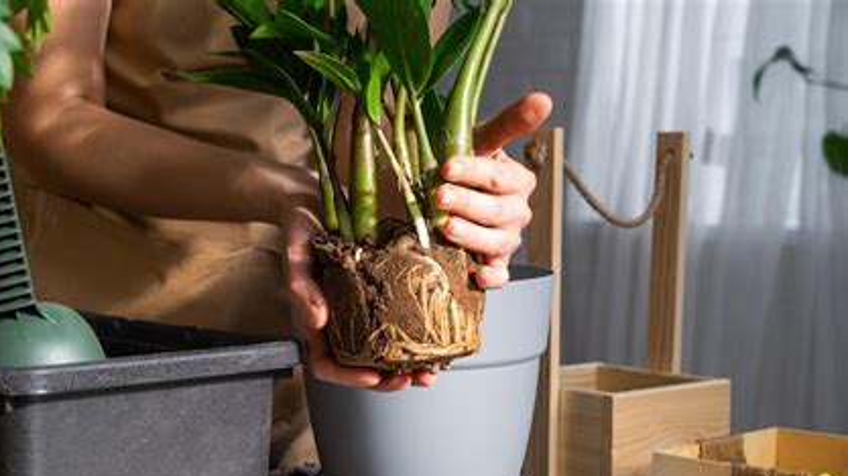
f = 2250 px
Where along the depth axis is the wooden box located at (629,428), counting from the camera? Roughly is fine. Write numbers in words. One hundred sixty-three centimetres.
